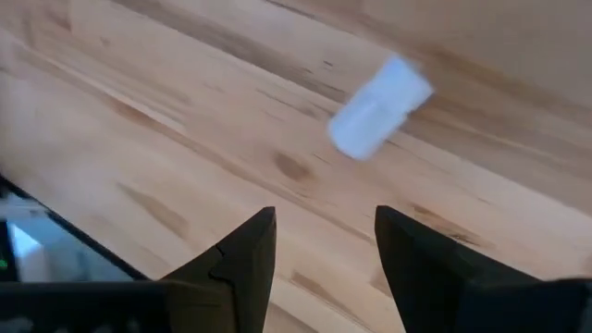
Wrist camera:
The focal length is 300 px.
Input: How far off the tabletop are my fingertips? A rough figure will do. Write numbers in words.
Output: one hundred sixteen millimetres
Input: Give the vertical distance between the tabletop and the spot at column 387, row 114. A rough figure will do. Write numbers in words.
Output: twenty-seven millimetres
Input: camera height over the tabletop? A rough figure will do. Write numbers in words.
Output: two hundred seven millimetres
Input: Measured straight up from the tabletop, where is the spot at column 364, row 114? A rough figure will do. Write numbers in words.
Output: thirty millimetres
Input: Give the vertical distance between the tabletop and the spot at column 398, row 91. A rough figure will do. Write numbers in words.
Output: twenty-eight millimetres
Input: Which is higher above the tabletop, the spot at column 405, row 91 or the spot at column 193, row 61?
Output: the spot at column 405, row 91
